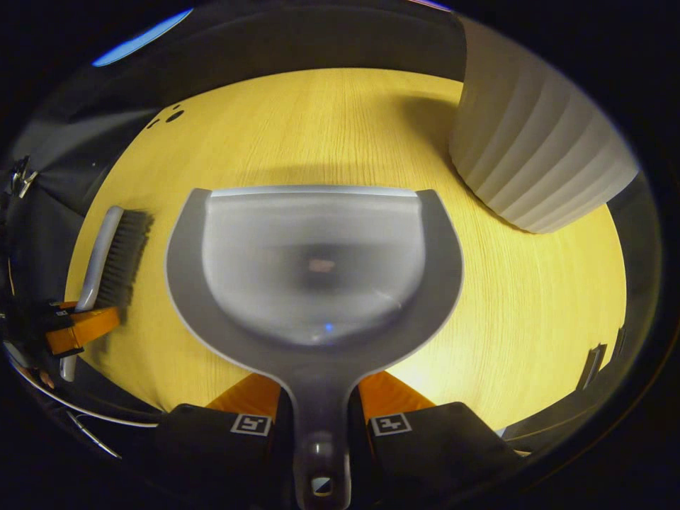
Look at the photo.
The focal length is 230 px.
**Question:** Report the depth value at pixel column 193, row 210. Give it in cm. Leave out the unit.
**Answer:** 14.2

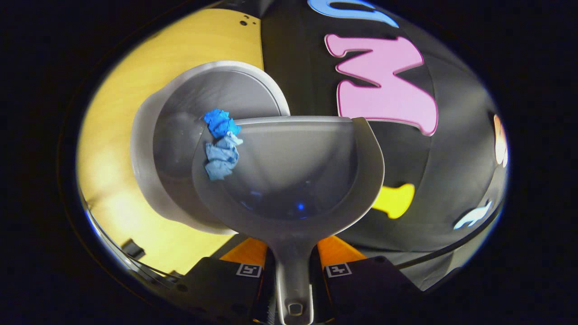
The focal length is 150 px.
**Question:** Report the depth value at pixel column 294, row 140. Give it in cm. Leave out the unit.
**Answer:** 16.3

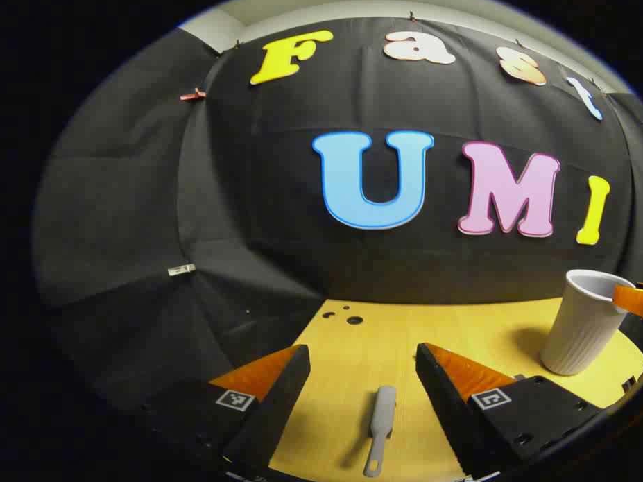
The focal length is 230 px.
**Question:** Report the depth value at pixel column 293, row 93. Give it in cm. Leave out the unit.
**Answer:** 47.2

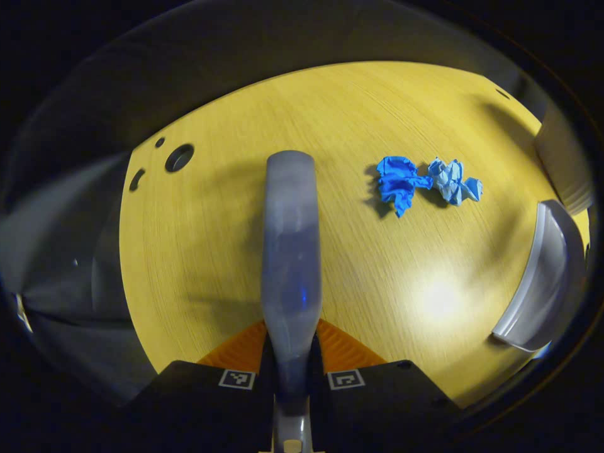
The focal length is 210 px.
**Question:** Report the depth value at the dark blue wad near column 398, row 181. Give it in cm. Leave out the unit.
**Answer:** 15.0

